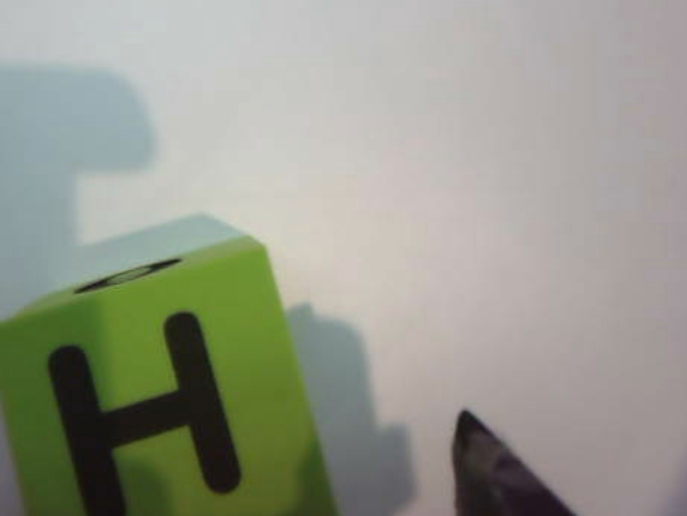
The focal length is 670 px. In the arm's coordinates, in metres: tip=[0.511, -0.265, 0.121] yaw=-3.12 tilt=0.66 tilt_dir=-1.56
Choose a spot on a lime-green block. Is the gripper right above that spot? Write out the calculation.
Lime-green block: at (160, 398)
Where the gripper would land: (194, 406)
Error right in the picture ≈ -0.006 m
Error up in the picture ≈ 0.001 m
Picture right, in the arm's axes = (cos(yaw), sin(yaw)) = (cos(-3.12), sin(-3.12)) = (-1.000, -0.022)
Picture up, in the arm's axes = (-sin(yaw), cos(yaw)) = (0.022, -1.000)
Move = error right · picture right + error up · picture up = -0.006 · (-1.000, -0.022) + 0.001 · (0.022, -1.000) = (0.006, -0.001) m
Goal = tip + move = (0.511, -0.265) + (0.006, -0.001) = (0.517, -0.266) m
Distance to move = √(0.006² + (-0.001)²) = 0.006 m
Lined up (within 0.02 m)? 0.006 < 0.02, so yes
